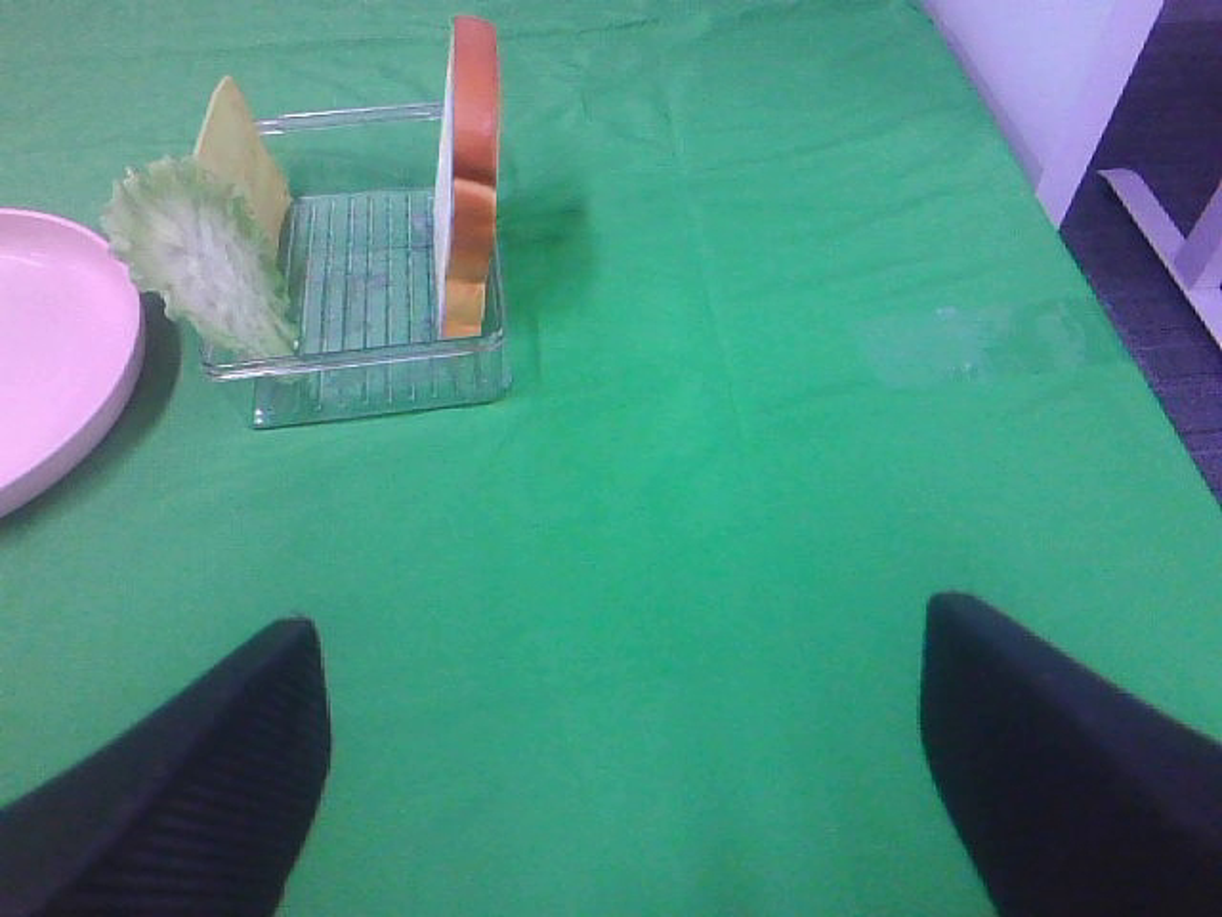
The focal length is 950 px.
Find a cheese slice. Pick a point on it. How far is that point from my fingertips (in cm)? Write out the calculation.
Where the fingertips would meet: at (613, 672), depth: about 12.0 cm
Cheese slice: at (231, 151), depth: about 49.1 cm
Ahead = object depth - fingertip depth = 49.1 - 12.0 = 37.1 cm
Right of the fingertips: about -19.4 cm
Down from the fingertips: about -17.0 cm
Straight-line distance = sqrt(ahead^2 + right^2 + down^2) = sqrt(37.1^2 + (-19.4)^2 + (-17.0)^2) = 45.2 cm
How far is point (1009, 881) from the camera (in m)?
0.100
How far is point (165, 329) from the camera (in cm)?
49.1
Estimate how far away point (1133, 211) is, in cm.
148.9
